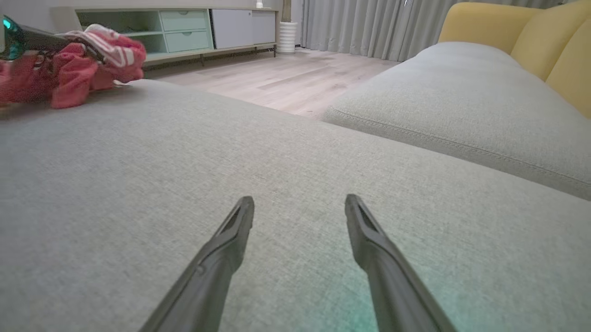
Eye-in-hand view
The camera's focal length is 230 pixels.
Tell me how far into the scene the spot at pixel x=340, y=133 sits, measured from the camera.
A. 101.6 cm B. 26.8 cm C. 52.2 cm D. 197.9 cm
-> B. 26.8 cm
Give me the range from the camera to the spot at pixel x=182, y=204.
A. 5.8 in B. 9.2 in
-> A. 5.8 in
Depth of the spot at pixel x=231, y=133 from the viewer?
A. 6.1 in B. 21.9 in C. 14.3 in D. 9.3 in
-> D. 9.3 in
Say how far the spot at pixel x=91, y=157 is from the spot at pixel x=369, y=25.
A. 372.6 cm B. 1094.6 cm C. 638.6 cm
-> A. 372.6 cm
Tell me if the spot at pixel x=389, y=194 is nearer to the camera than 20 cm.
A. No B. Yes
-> B. Yes
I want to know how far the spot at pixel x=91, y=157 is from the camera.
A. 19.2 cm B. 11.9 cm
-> A. 19.2 cm
